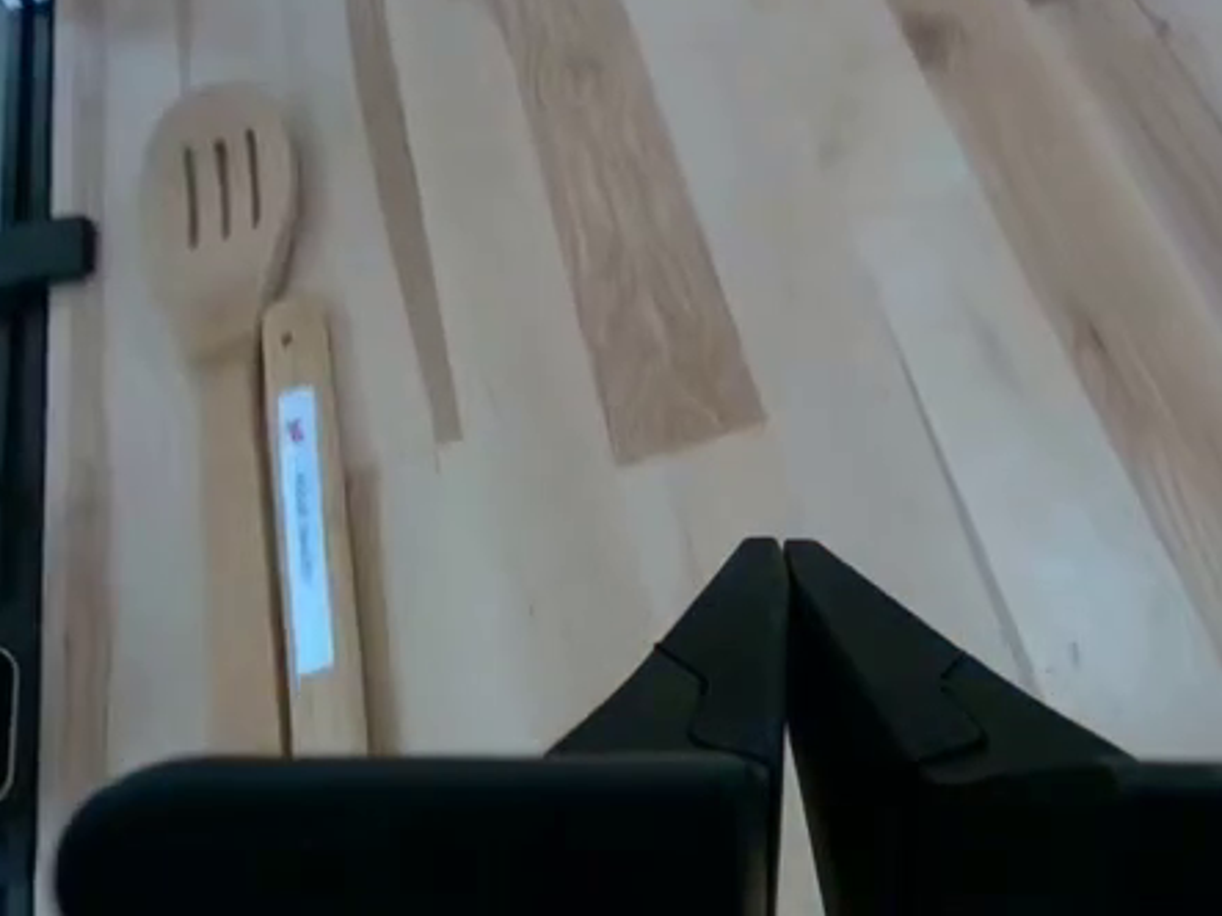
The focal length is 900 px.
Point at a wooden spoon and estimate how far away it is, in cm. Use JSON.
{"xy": [222, 180], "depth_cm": 32.6}
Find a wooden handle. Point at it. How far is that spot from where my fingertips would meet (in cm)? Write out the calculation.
Where the fingertips would meet: at (786, 576), depth: about 10.9 cm
Wooden handle: at (326, 699), depth: about 25.2 cm
Ahead = object depth - fingertip depth = 25.2 - 10.9 = 14.3 cm
Right of the fingertips: about -11.5 cm
Down from the fingertips: about 5.9 cm
Distance = sqrt(ahead^2 + right^2 + down^2) = sqrt(14.3^2 + (-11.5)^2 + 5.9^2) = 19.3 cm
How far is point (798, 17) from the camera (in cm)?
32.0
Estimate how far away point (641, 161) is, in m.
0.31
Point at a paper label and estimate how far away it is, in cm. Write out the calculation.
Position in the image: (302, 486)
Edge pixels: (292, 387), (314, 671)
Apparent span = sqrt((314 - 292)^2 + (671 - 387)^2) = 285 px
True span: about 9.0 cm
Distance = focal length * true span / apparent span = 900 * 9.0 / 285 = 28.4 cm
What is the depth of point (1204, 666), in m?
0.22
